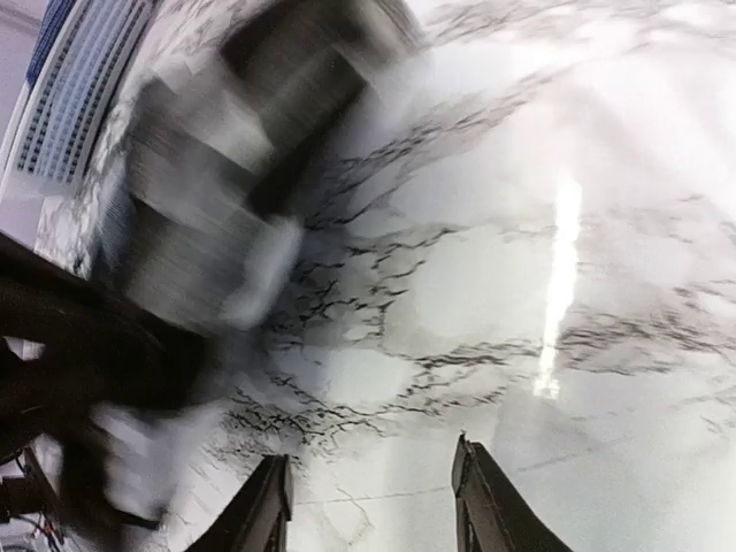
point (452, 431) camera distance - 137 mm
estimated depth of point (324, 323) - 174 mm
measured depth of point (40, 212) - 529 mm
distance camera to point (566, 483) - 112 mm
